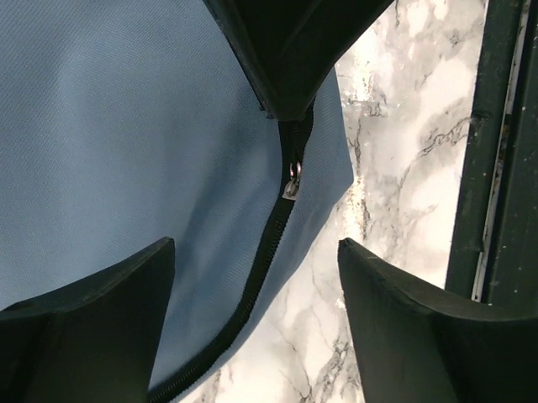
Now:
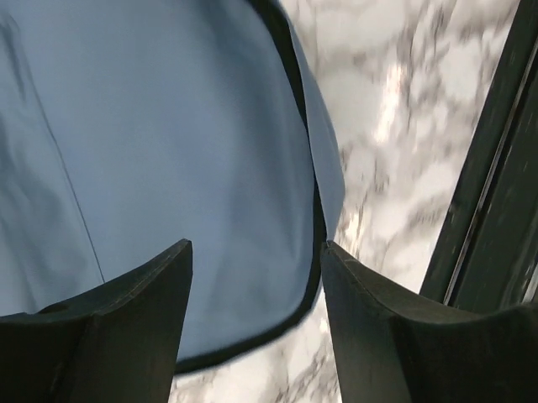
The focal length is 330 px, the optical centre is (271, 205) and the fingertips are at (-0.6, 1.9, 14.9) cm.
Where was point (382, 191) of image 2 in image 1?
[378, 112]
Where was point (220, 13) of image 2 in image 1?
out of view
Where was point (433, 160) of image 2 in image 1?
[438, 59]
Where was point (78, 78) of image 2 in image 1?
out of view
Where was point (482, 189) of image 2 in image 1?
[508, 85]
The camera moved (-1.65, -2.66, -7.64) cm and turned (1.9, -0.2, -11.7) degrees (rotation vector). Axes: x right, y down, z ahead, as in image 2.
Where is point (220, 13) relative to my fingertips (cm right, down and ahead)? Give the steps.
Same point in image 1: out of view, so can't triangulate
Depth by eye ≈ 21.1 cm
Right of the camera ≈ -3.3 cm
Down from the camera ≈ -12.5 cm
Offset = (right, down, depth) - fingertips = (-3.3, -12.5, 21.1) - (-0.6, 1.9, 14.9) = (-2.7, -14.4, 6.2) cm
Between the fingers? no
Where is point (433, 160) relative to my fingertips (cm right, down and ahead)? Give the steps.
Same point in image 1: (438, 59)
Lens distortion: small
With the camera's turn undone = (438, 59) rotated by (-1.9, 0.2, 11.7) degrees = (462, 108)
Parallax in y = 108 - 160 = -52 px
Pixels from centre = 108 - 205 = -97 px
Depth = (focal length · move down - pixels from centre · move ahead) / parallax = (330 · (-2.66) - (-97) · (-7.64)) / (-52) = (-877.8 - 741.08) / (-52) = -1618.88 / (-52) = 31.1 cm
Right of the camera ≈ 15.5 cm
Down from the camera ≈ -4.3 cm
Offset = (right, down, depth) - fingertips = (15.5, -4.3, 31.1) - (-0.6, 1.9, 14.9) = (16.1, -6.2, 16.2) cm
Between the fingers? no
